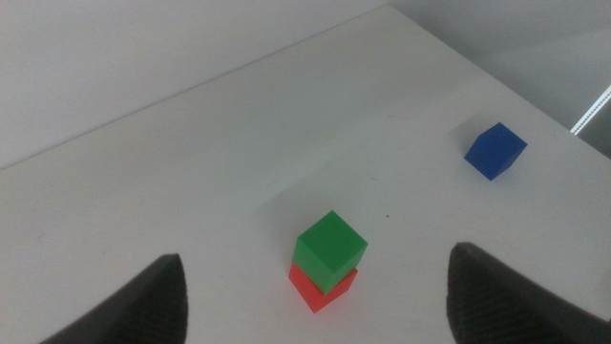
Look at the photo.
If I'm looking through this camera, how far away is the small dark blue cube at (497,147)?
a: 8.4 inches
b: 23.4 inches
c: 5.0 inches
d: 14.0 inches
b

How far is the green cube at (329,247) from me, looking through this camera?
a: 100.5 inches
b: 29.3 inches
c: 54.2 inches
d: 15.8 inches
d

How wide is the small dark blue cube at (497,147) where the fingers would close on it?
a: 10.2 inches
b: 4.8 inches
c: 1.1 inches
d: 2.3 inches
d

